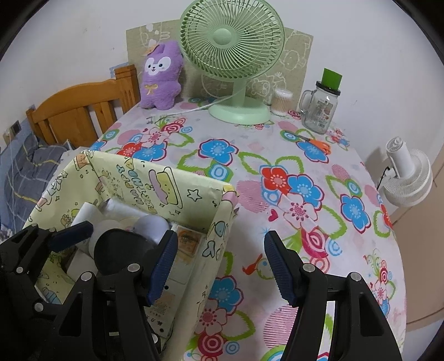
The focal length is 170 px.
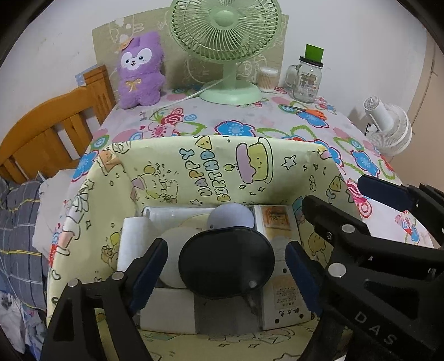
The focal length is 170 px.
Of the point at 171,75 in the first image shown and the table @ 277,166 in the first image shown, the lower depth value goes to the table @ 277,166 in the first image shown.
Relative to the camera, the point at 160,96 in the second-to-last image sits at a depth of 41.1 centimetres.
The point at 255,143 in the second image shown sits 13.1 centimetres from the camera.
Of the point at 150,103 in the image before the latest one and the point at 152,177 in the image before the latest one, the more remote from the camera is the point at 150,103 in the image before the latest one.
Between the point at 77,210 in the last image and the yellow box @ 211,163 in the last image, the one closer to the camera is the point at 77,210 in the last image.
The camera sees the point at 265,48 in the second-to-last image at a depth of 22.2 centimetres.
